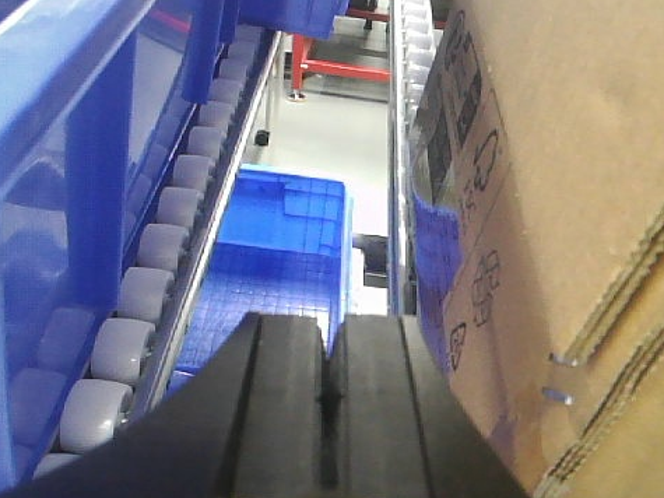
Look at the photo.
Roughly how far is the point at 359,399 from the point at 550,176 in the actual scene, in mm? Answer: 146 millimeters.
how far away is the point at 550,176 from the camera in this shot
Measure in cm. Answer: 21.5 centimeters.
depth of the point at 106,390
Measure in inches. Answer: 11.9 inches.
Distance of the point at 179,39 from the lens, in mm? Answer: 379 millimeters.
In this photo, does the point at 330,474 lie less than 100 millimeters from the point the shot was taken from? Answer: Yep.
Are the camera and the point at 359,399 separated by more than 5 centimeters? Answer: Yep.
